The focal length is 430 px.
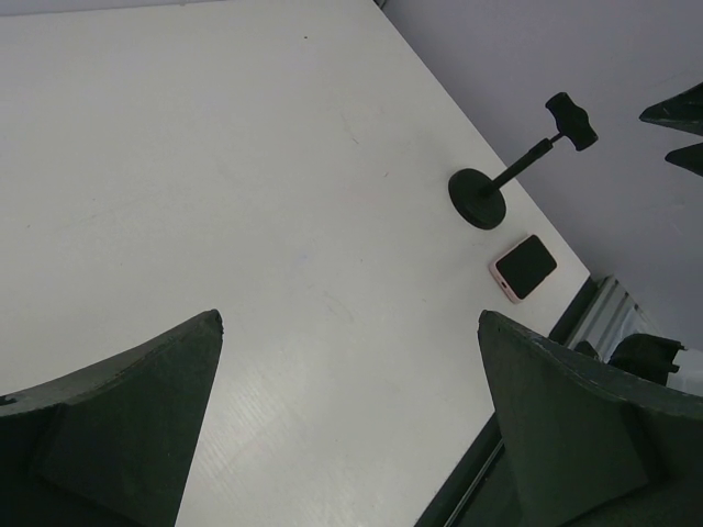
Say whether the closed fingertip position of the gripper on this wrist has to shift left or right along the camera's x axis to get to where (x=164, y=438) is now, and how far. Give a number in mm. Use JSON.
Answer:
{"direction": "left", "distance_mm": 45}

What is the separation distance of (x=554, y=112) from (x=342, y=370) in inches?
16.59

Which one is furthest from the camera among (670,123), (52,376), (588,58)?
(588,58)

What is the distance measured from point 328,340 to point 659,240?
629mm

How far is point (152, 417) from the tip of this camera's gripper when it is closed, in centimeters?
7.0

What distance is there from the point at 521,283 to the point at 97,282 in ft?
1.870

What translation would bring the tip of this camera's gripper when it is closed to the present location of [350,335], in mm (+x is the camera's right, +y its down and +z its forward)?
(-2, 58, 352)

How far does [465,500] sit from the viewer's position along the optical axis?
48.3cm

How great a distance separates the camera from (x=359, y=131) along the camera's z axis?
65.4cm

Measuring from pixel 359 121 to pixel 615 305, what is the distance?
57.4 centimetres

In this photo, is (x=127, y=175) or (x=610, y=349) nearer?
(x=127, y=175)

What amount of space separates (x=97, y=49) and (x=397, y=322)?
0.479m

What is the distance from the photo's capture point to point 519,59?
0.759 metres

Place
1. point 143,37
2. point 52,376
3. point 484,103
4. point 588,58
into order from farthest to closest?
point 484,103 > point 588,58 > point 143,37 > point 52,376

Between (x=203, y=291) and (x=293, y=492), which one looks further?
(x=203, y=291)

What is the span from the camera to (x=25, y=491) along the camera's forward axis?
0.063m

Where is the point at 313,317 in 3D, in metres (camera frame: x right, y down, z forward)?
(-0.046, 0.053, 0.488)

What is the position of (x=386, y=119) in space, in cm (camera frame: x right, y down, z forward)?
(5.1, -24.4, 69.4)

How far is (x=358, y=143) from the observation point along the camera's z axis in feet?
2.104

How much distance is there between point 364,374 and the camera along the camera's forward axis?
19.21 inches

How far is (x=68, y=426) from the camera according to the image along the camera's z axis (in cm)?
6.9

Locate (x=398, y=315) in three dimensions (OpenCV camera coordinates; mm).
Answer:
(55, 57, 545)

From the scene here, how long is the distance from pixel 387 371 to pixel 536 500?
40.6cm

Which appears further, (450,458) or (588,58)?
(588,58)

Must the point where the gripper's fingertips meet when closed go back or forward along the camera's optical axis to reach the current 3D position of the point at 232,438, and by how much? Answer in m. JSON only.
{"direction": "forward", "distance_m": 0.247}

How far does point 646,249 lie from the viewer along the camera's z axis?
763 mm

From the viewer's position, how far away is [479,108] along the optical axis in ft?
2.769
